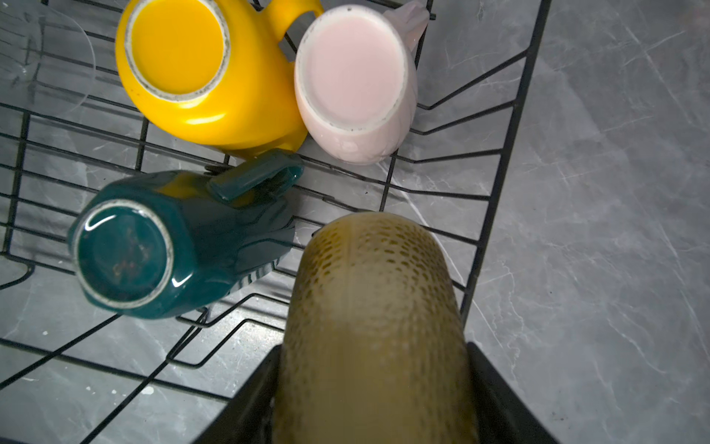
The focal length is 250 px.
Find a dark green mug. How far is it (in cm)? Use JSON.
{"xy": [173, 235], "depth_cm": 11.2}
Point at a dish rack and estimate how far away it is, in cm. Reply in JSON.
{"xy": [141, 144], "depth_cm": 24.0}
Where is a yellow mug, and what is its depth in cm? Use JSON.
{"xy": [205, 70], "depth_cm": 12.1}
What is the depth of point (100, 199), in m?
0.110
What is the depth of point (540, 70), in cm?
24.4
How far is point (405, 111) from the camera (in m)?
0.128
